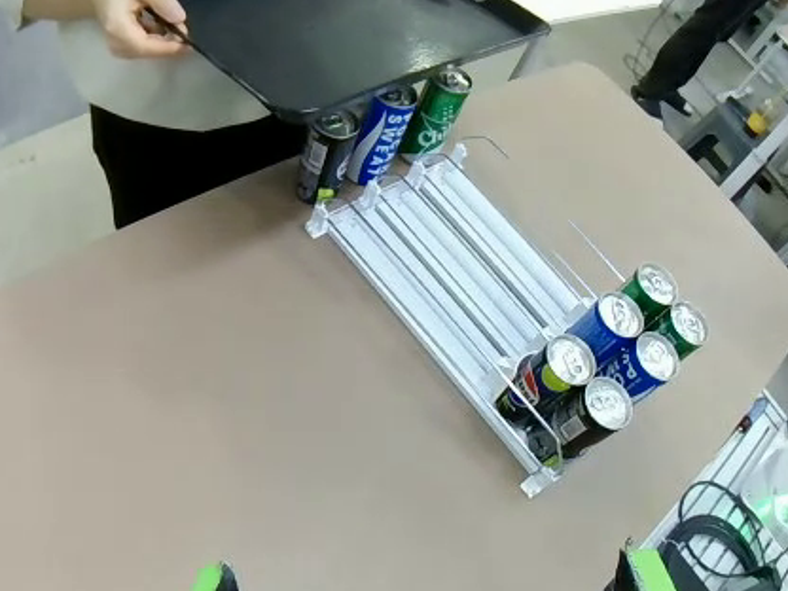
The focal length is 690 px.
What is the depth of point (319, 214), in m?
0.73
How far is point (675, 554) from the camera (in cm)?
85.9
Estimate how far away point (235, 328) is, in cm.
66.1
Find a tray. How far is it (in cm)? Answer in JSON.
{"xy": [321, 21], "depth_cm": 62.5}
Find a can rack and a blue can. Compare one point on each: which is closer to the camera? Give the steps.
Can rack: at (476, 294), depth ~ 76.5 cm
Blue can: at (644, 362), depth ~ 61.4 cm
Depths: 61.4 < 76.5
Closer: blue can
